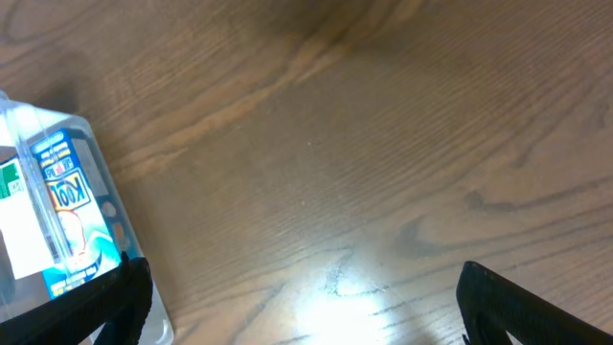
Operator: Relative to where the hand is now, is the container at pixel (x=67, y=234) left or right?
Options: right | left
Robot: left
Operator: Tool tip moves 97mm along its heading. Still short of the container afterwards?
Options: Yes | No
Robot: Yes
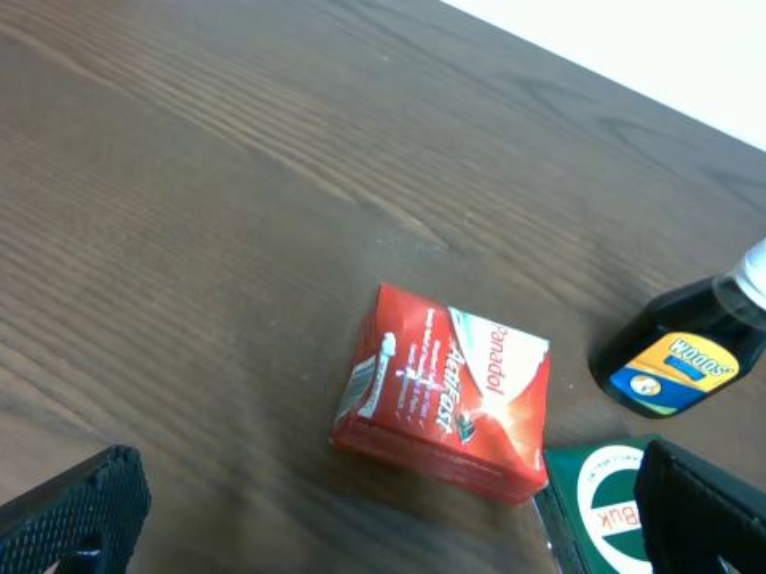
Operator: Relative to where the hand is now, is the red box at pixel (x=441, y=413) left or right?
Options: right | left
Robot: right
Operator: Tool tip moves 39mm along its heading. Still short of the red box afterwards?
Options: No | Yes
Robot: Yes
